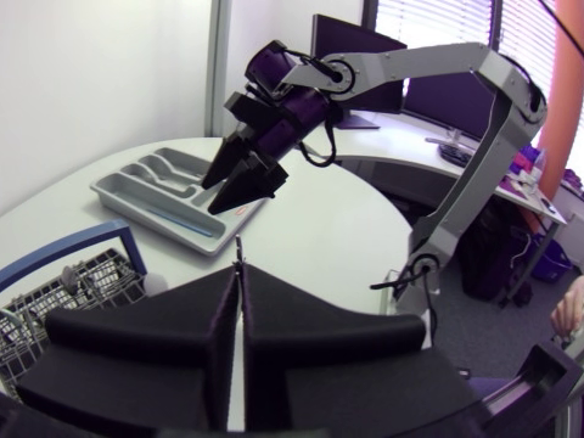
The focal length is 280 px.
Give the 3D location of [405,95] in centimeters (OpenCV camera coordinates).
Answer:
(72.9, -72.9, 147.6)

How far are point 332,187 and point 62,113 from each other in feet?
2.741

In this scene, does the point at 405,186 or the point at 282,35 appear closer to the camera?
the point at 282,35

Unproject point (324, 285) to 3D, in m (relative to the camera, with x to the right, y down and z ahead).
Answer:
(0.061, 0.121, 0.496)

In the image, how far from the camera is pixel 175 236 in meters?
0.476

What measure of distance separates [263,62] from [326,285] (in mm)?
384

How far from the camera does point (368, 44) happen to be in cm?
116.5

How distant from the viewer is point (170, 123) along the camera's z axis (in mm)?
1048

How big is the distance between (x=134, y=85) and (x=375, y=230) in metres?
0.911

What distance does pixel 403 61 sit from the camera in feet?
1.022

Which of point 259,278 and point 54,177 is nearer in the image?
point 259,278

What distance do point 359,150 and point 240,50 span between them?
0.929m

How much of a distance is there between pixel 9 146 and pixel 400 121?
2.182 meters

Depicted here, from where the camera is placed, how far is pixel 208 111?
3.122 feet

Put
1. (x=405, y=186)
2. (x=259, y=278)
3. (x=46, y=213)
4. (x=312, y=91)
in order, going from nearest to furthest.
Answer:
(x=259, y=278), (x=312, y=91), (x=46, y=213), (x=405, y=186)

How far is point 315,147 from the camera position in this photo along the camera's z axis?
3.495 feet

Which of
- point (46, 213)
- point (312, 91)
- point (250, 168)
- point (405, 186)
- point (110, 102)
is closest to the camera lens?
point (250, 168)

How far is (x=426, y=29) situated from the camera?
1724 millimetres

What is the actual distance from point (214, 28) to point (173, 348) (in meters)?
1.028

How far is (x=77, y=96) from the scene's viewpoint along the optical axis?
1.856 ft

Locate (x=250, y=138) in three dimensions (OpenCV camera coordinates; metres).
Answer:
(-0.049, -0.098, 0.320)

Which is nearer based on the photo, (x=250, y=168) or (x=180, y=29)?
(x=250, y=168)

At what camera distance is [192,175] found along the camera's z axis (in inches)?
28.22
